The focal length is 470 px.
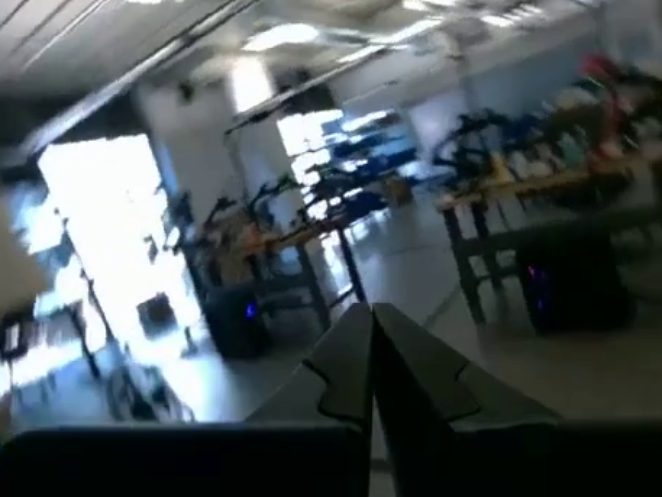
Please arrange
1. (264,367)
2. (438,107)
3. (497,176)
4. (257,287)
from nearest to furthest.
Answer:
(497,176) < (264,367) < (257,287) < (438,107)

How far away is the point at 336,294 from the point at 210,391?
125.6 cm

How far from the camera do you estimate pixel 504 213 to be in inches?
129.48

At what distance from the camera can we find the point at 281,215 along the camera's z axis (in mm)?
4221

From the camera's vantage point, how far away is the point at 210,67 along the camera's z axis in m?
4.670

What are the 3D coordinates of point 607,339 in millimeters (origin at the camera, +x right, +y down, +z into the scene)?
(1415, 467, 2368)

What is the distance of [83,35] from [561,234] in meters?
3.787

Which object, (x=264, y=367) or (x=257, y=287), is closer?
(x=264, y=367)

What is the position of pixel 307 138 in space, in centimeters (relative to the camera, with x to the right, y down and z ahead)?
(-23.7, -113.2, 482.6)

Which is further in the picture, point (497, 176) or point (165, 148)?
point (165, 148)

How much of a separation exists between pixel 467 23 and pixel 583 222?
2840 millimetres

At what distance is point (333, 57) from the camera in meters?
4.934

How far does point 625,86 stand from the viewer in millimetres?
2506

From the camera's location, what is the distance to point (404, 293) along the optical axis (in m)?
4.039

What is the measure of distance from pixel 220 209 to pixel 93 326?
1.519 m

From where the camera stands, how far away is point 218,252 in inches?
157.40

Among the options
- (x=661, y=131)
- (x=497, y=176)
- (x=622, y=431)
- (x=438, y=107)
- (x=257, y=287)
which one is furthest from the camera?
(x=438, y=107)

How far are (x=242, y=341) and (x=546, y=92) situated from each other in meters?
3.498

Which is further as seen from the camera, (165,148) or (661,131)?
(165,148)

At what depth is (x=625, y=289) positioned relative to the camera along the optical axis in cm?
252.4

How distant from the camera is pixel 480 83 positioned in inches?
177.44

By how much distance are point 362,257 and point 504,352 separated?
9.150ft

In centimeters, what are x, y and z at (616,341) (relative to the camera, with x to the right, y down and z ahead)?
(143.7, 46.7, 233.0)
